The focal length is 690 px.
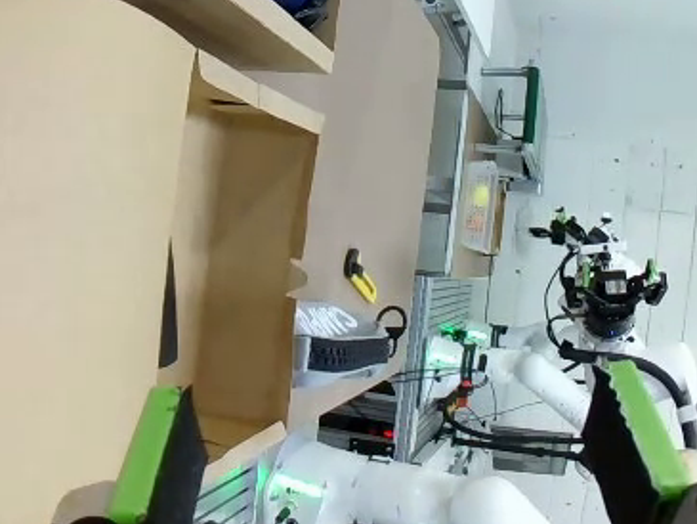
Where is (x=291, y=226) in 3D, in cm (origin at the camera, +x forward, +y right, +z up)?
(51.4, -4.3, 2.6)

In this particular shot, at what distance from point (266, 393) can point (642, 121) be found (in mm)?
3215

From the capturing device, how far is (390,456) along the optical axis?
2.06 metres

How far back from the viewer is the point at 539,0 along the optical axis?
3.17 m

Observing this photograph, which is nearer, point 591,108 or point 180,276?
point 180,276

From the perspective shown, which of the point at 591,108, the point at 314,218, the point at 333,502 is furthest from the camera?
the point at 591,108

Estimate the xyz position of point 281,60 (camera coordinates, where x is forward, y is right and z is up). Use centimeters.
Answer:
(48.2, -4.9, 14.4)

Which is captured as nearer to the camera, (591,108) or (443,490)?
(443,490)

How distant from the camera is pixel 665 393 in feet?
3.30

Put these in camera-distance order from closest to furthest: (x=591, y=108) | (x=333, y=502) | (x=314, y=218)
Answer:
(x=314, y=218)
(x=333, y=502)
(x=591, y=108)

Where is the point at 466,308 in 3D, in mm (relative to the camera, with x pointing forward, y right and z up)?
(2670, 459, -184)

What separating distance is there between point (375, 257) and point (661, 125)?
2.79 m

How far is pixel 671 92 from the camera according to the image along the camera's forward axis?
125.20 inches

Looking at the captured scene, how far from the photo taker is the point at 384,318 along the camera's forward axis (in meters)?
1.03

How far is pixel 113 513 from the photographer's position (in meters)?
0.10

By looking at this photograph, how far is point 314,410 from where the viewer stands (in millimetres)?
807

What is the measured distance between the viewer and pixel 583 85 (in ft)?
10.94

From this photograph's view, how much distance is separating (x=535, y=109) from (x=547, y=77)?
1482 millimetres

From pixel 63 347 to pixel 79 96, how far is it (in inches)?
3.96

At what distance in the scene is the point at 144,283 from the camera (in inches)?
12.40

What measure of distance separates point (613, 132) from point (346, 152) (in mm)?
2861

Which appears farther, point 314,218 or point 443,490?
point 443,490

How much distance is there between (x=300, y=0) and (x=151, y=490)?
420mm
